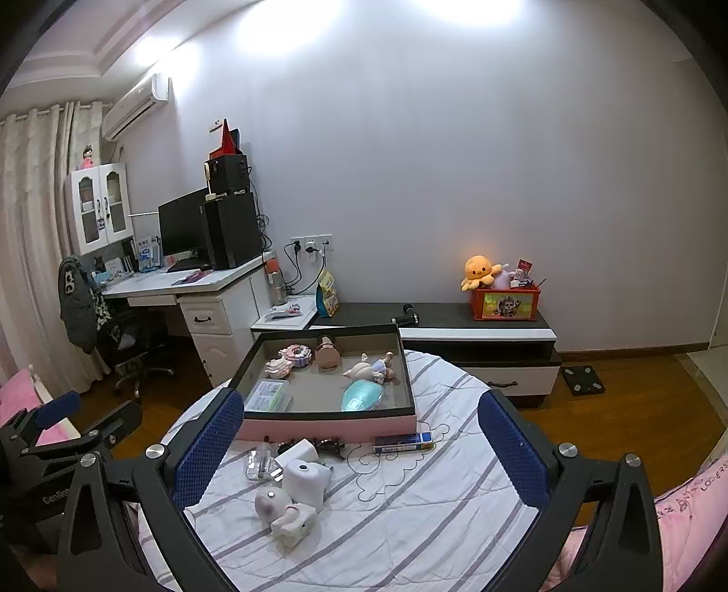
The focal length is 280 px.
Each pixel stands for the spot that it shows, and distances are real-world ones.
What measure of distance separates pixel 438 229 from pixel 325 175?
0.65m

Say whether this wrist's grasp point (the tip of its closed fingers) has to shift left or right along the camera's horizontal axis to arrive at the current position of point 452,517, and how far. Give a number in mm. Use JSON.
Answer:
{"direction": "right", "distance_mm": 101}

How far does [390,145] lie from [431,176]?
25.5cm

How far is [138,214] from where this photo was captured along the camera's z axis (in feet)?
5.36

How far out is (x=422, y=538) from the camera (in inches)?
8.42

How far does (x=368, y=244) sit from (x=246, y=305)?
0.70m

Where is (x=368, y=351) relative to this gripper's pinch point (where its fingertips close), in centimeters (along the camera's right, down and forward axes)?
(1.8, 4.1, 42.3)

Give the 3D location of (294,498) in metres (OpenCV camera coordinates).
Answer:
(-0.071, 0.207, 0.257)

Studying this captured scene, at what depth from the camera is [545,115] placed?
0.92 metres

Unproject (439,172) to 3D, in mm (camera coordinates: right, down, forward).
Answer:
(394, -682, 1213)

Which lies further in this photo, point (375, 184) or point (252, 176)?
point (252, 176)

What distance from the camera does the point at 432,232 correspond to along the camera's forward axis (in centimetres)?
135.0

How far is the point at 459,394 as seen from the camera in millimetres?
412

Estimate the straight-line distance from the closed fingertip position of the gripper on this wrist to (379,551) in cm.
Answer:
22.0

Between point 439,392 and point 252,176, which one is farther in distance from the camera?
point 252,176

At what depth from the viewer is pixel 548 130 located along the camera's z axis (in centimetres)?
95.7

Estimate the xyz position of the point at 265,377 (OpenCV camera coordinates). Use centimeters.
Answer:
(-17.7, 12.3, 50.4)

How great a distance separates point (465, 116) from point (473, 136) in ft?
0.37

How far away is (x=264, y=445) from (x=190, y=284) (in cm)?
110.1

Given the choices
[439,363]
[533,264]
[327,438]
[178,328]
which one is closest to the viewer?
[327,438]

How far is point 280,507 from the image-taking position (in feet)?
0.74

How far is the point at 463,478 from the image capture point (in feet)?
0.91

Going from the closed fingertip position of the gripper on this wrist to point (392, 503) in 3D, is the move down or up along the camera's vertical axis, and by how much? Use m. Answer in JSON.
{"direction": "down", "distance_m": 0.178}

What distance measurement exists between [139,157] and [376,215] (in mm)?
2031

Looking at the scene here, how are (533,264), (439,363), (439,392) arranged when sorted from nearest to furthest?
(439,392) < (439,363) < (533,264)

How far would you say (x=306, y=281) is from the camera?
159.6cm

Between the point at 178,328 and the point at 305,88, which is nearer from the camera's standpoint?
the point at 305,88
